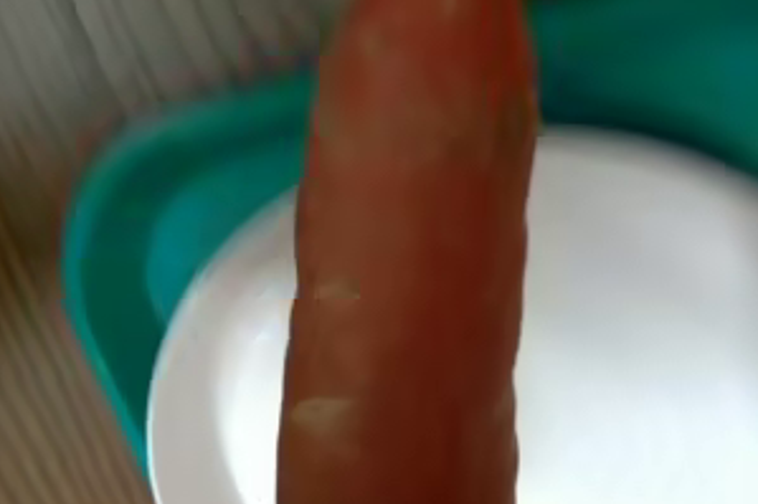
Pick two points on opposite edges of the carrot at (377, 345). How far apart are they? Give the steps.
Actual size: about 1.9 cm
Endpoints: (290, 343), (516, 350)
Size in pixels = sqrt((516 - 290)^2 + (350 - 343)^2) = 226 px
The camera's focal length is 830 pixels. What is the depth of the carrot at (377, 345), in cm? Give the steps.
Distance = focal length * actual size / size in pixels = 830 * 1.9 / 226 = 7.0 cm
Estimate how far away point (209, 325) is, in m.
0.196
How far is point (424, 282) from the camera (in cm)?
6.5
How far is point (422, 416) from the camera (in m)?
0.067
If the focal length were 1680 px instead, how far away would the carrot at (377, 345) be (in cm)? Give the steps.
Distance = focal length * actual size / size in pixels = 1680 * 1.9 / 226 = 14.1 cm
